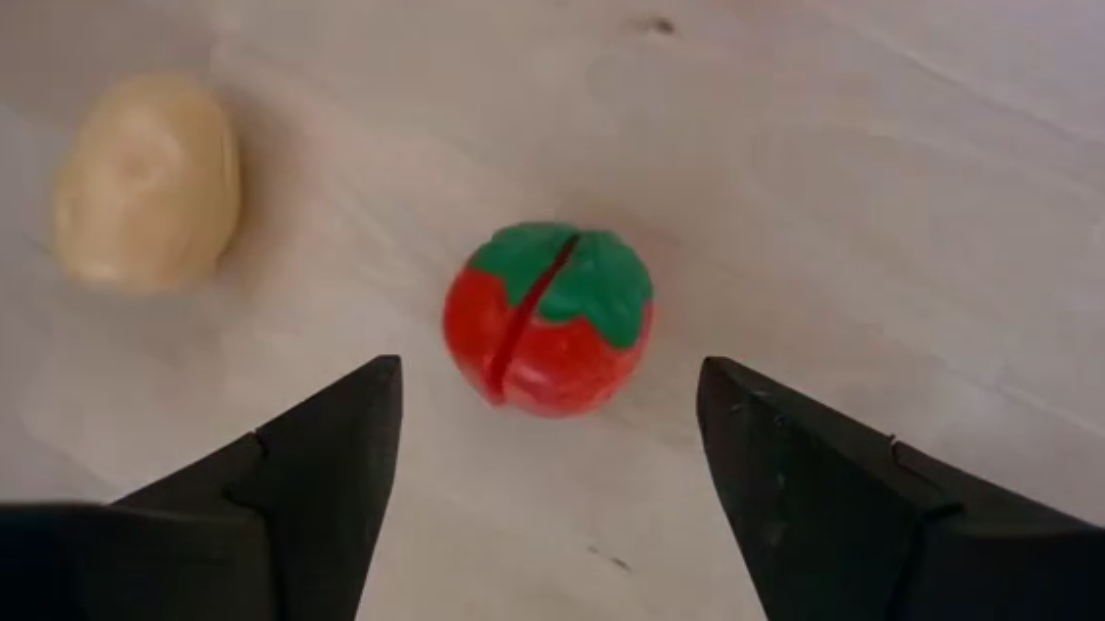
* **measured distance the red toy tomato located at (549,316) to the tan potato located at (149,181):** 10 centimeters
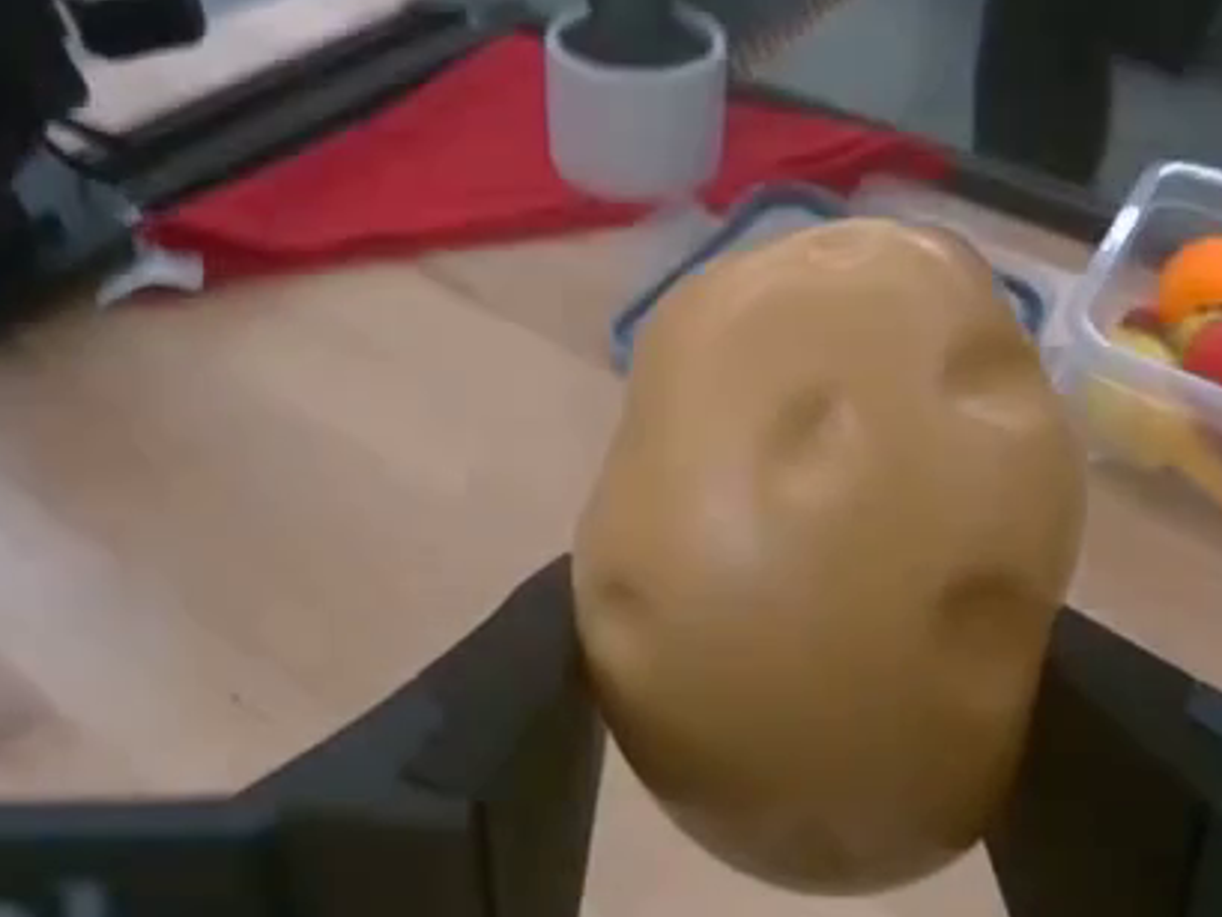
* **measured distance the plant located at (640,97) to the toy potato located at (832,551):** 46 centimeters
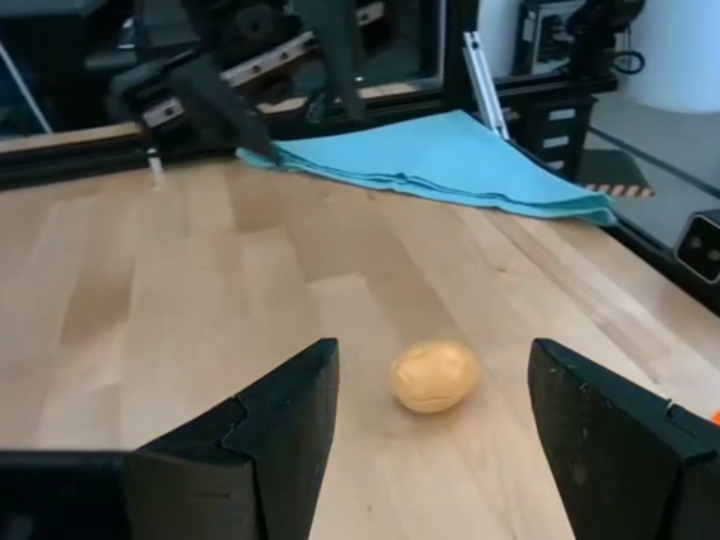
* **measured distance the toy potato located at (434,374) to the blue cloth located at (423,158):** 34 centimeters
